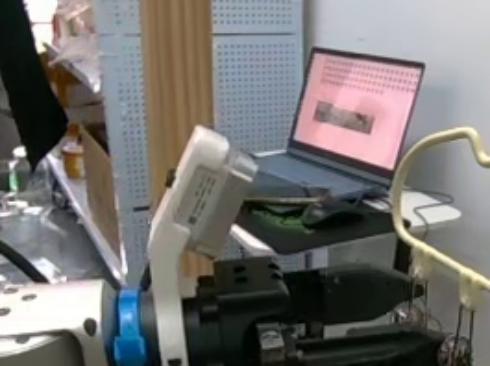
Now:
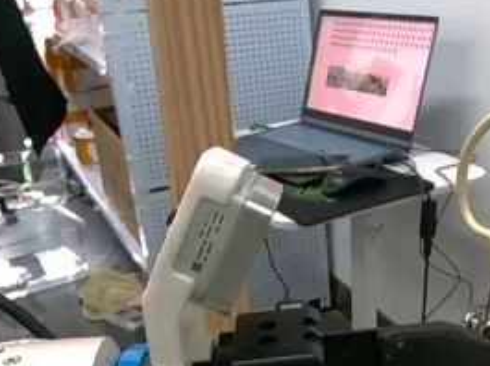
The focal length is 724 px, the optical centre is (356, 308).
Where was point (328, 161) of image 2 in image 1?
[310, 193]
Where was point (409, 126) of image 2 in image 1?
[391, 165]
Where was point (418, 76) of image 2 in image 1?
[402, 118]
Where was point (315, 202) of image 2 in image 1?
[294, 232]
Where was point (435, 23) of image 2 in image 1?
[421, 68]
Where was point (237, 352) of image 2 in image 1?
moved
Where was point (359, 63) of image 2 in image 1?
[347, 101]
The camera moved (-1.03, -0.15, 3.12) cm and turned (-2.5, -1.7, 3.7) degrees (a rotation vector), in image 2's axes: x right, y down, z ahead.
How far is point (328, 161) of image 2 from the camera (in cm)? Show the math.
In image 1: (310, 193)
Lens distortion: small
Without the rotation = (310, 193) rotated by (2.5, 1.7, -3.7) degrees = (323, 163)
Parallax in x = 323 − 328 = -5 px, too small to triangulate
Depth ≈ 122.6 cm
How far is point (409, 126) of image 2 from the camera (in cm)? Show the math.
In image 1: (391, 165)
Lens distortion: small
Without the rotation = (391, 165) rotated by (2.5, 1.7, -3.7) degrees = (403, 129)
Parallax in x = 403 − 409 = -6 px, too small to triangulate
Depth ≈ 129.8 cm
